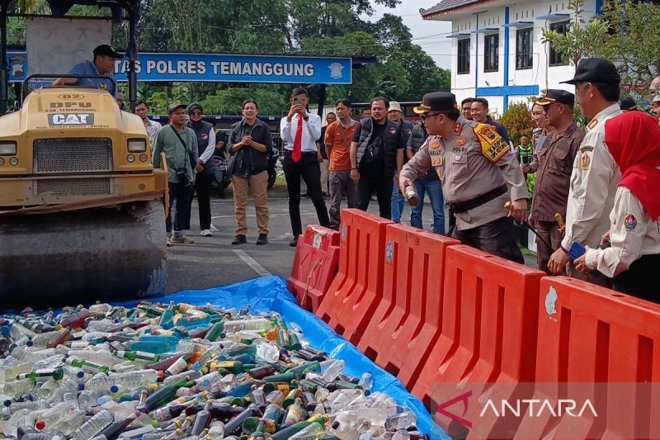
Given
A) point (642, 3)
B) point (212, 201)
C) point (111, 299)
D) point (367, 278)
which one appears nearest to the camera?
point (367, 278)

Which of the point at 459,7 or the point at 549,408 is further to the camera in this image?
the point at 459,7

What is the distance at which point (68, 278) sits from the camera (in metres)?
8.15

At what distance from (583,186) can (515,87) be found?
34.1 m

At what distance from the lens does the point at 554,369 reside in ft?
14.7

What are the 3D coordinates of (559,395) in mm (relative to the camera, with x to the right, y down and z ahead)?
(1113, 851, 4453)

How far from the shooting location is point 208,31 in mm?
44750

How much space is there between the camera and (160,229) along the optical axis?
8.41 meters

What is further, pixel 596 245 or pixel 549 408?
pixel 596 245

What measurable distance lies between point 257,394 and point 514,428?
1.58 metres

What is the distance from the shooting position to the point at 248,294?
908 cm

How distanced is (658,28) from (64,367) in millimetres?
9184

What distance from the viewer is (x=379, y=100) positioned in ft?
38.7

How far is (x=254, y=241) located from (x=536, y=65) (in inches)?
1028

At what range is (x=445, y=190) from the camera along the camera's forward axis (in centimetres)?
730

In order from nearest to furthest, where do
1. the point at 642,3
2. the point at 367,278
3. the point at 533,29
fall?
the point at 367,278, the point at 642,3, the point at 533,29

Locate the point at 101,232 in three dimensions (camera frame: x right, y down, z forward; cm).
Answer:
(-204, 11, 818)

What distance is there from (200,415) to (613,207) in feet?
8.48

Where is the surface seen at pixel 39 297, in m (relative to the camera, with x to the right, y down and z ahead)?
(-2.58, 0.69, 8.17)

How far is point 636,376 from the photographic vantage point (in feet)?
12.9

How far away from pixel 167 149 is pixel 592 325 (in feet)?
29.6

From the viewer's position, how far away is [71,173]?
7.99 metres

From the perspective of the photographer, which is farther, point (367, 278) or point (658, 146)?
point (367, 278)
